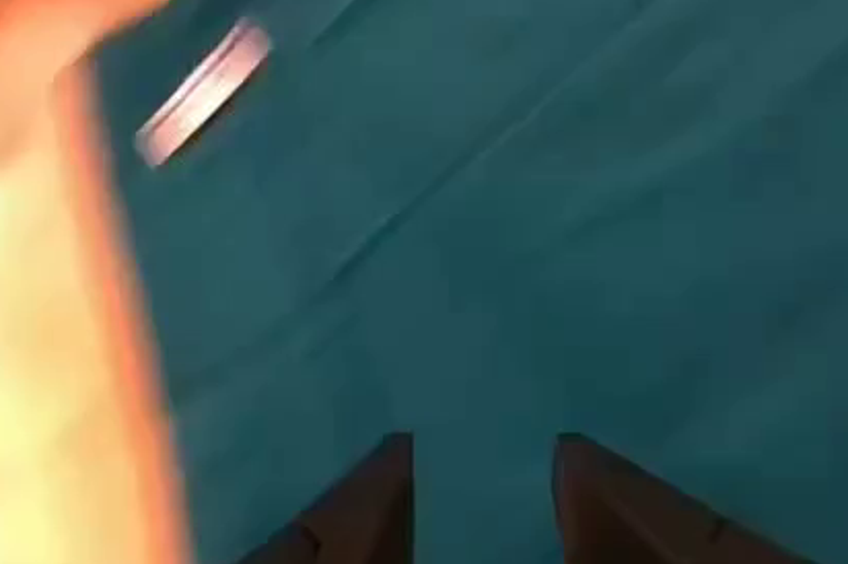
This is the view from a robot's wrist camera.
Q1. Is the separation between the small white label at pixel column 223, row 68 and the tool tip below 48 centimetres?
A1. yes

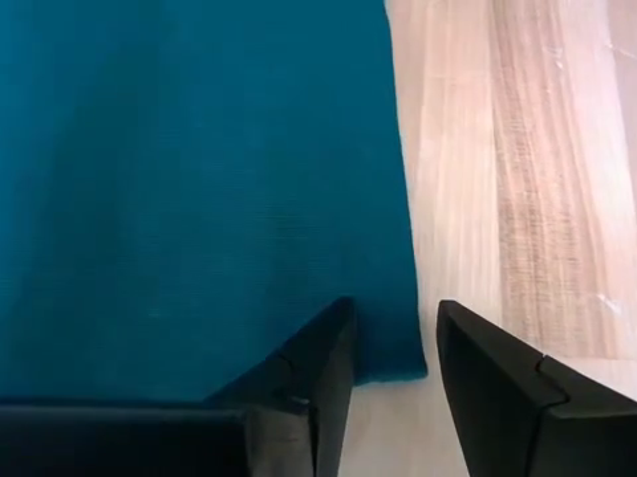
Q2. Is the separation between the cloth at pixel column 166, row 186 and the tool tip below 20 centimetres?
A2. yes

